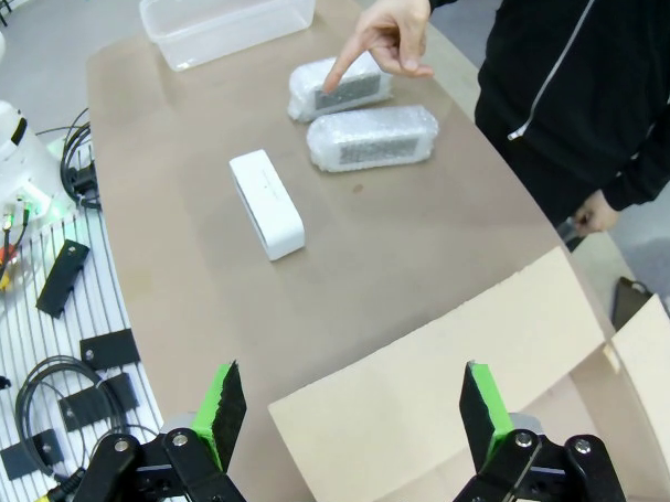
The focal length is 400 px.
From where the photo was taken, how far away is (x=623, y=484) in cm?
37.7

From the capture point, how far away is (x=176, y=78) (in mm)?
650

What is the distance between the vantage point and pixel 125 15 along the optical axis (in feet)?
7.16

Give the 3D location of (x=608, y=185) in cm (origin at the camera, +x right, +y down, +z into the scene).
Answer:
(49.1, -11.9, 59.2)

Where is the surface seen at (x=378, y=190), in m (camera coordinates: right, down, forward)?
(0.061, -0.085, 0.556)

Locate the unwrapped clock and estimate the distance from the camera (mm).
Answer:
(268, 202), 463 mm

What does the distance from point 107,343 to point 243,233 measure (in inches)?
12.52

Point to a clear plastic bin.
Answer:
[229, 18]

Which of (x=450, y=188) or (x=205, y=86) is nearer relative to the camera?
(x=450, y=188)

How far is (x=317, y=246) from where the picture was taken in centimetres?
51.8

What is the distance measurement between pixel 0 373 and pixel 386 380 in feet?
2.43

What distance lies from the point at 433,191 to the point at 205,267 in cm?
33.2

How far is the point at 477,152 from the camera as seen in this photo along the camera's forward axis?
593 mm

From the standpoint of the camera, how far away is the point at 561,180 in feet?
2.09

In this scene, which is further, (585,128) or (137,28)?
(137,28)

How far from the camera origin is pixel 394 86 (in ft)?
2.12

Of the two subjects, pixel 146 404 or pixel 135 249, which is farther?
pixel 146 404

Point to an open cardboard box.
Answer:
[472, 361]

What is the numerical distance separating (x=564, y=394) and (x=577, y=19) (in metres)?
0.53

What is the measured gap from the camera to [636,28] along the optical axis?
1.189ft
